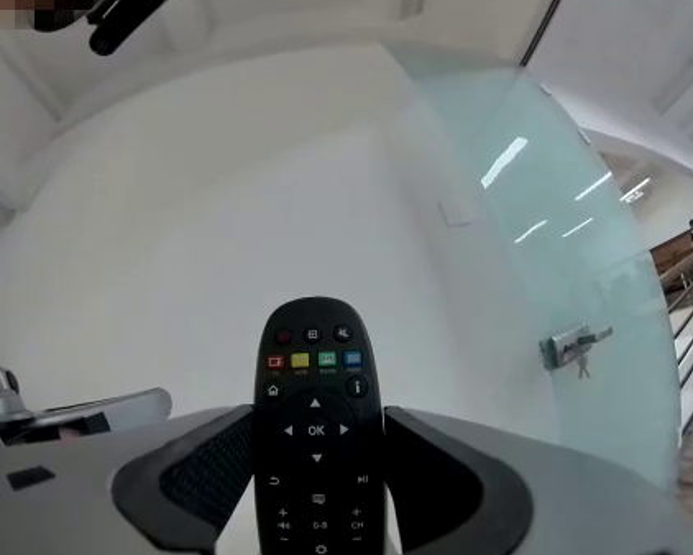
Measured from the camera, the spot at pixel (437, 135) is 825 mm away.
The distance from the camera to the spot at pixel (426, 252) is 670 mm.
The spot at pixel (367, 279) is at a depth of 631 mm.
